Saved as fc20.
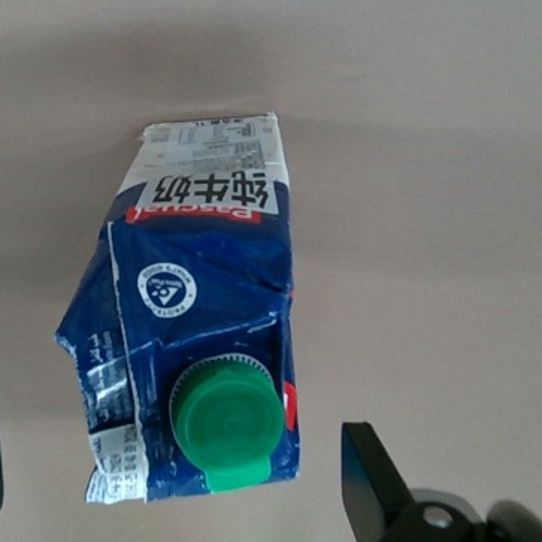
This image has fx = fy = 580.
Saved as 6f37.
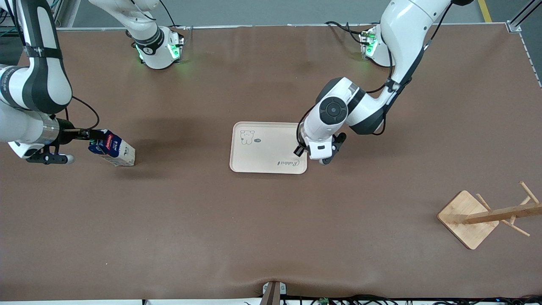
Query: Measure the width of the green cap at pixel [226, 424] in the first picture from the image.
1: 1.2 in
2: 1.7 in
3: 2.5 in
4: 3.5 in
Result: 1: 1.2 in
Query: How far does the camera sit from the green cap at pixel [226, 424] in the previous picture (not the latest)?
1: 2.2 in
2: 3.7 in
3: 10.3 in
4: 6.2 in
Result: 4: 6.2 in
